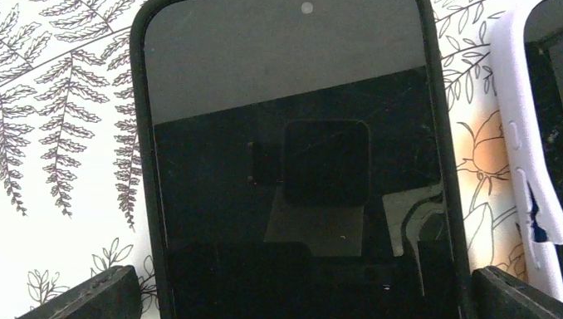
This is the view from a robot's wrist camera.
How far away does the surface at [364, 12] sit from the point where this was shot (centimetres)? 8.7 cm
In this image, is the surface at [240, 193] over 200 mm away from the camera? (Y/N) N
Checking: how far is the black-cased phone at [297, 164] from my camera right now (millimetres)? 89 mm
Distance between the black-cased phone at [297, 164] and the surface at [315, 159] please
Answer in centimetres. 0.5 cm
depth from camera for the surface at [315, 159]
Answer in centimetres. 8.9 cm
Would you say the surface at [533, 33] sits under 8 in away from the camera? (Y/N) Y
